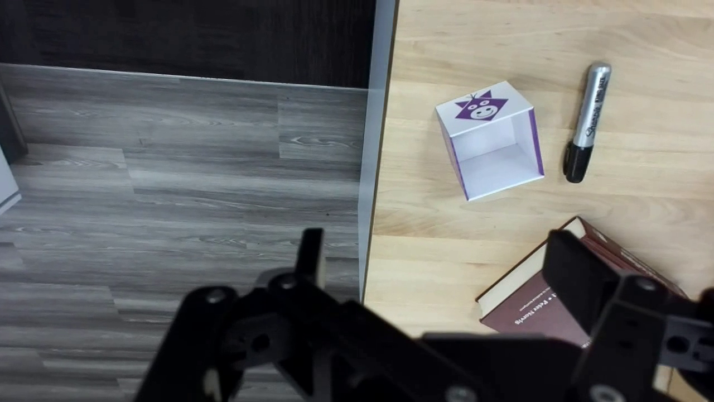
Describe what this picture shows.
A black gripper is over the edge of a light wooden surface holding a small white and purple box, a marker and a dark red book, with a grey wood-look floor to the left.
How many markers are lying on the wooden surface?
There is one marker.
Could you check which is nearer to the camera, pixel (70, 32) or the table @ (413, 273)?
the table @ (413, 273)
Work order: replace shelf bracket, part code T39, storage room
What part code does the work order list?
T39
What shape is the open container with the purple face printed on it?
Box-shaped, like a cube
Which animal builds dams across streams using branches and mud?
The beaver
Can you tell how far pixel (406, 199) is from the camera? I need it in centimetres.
approximately 52.8 centimetres
